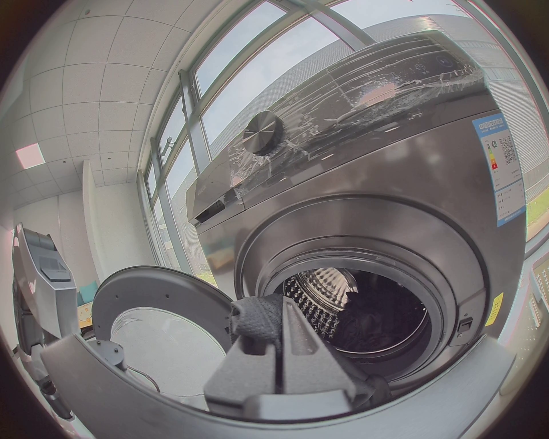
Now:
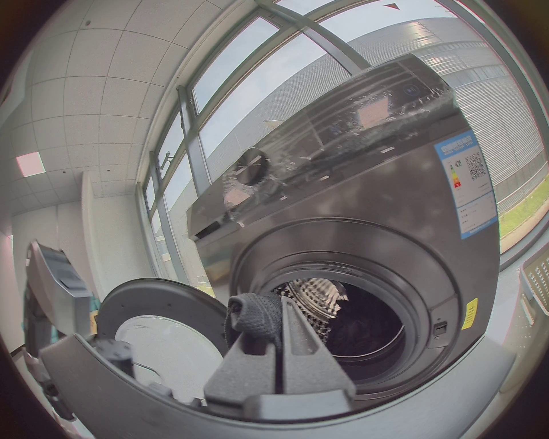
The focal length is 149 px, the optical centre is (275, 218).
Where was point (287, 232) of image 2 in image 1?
[305, 212]
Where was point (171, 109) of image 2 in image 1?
[173, 93]
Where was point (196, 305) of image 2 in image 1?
[196, 297]
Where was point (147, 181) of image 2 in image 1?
[148, 168]
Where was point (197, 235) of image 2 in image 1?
[198, 218]
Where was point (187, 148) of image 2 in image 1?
[189, 133]
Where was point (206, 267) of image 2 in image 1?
[207, 254]
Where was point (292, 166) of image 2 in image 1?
[315, 130]
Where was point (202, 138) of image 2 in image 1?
[204, 123]
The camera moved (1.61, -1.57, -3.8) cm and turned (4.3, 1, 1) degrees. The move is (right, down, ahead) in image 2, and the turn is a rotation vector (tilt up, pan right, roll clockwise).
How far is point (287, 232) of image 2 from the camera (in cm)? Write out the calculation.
Match in image 1: (305, 212)
Lens distortion: small
Without the rotation = (305, 212) rotated by (-4.3, -1, -1) degrees = (302, 223)
Parallax in x = 302 − 287 = 15 px
Pixels from centre = 302 − 275 = 27 px
Depth = (focal length × move right − pixels from centre × move ahead) ÷ parallax = (149 × 1.61 − 27 × (-3.8)) ÷ 15 = (239.89 − (-102.6)) ÷ 15 = 342.49 ÷ 15 = 22.8 cm
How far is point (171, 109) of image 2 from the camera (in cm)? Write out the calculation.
Match in image 1: (173, 93)
Lens distortion: too large to triangulate
Depth by eye ≈ 166.6 cm
